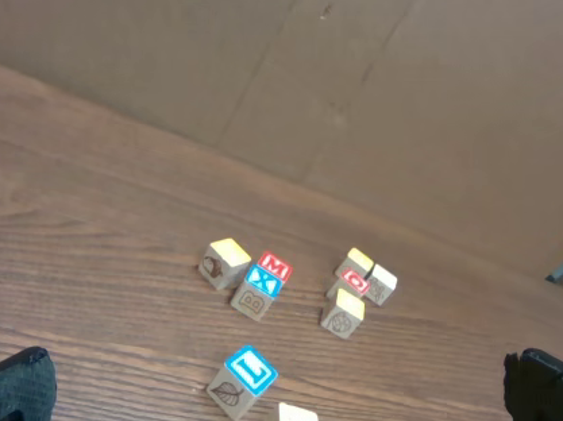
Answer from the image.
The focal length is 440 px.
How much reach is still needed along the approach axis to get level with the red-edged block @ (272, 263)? Around 27.3cm to go.
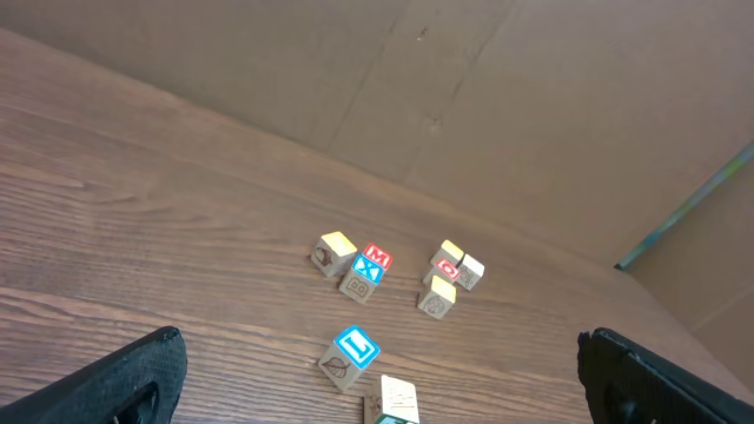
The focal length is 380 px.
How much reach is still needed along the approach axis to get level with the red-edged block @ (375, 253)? Around 27.3cm to go.
